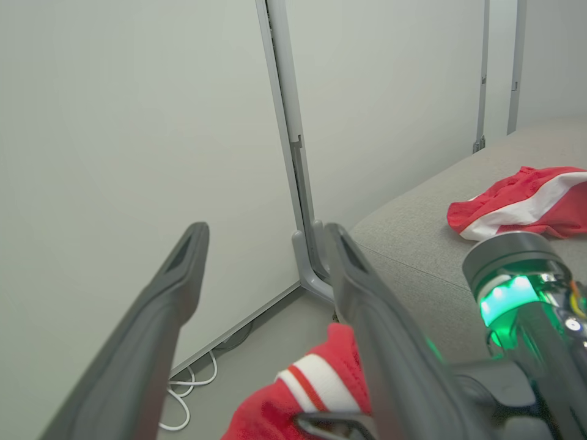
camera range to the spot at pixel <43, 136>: 17.5 in
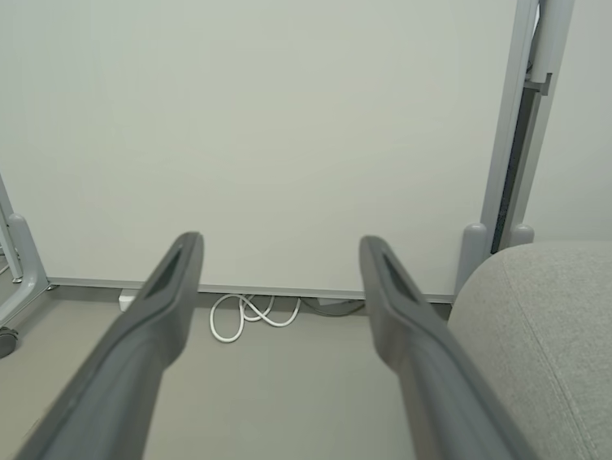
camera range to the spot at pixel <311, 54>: 24.9 in
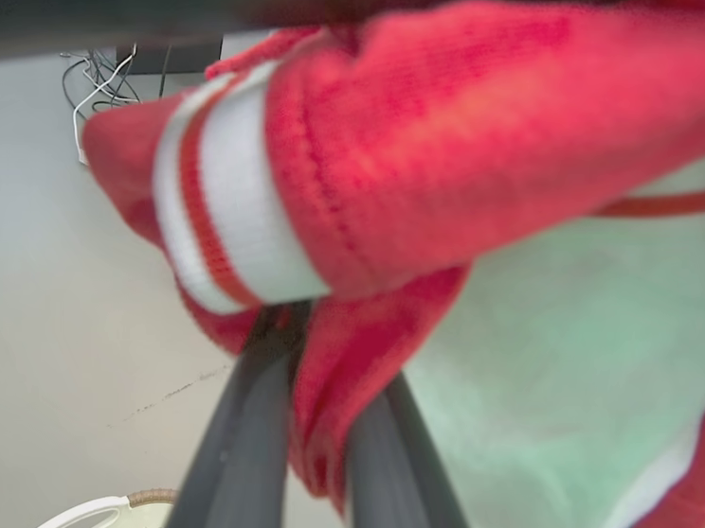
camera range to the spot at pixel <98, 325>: 28.4 in
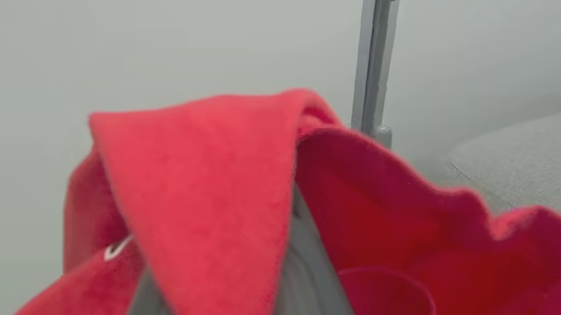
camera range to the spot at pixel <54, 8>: 20.2 in
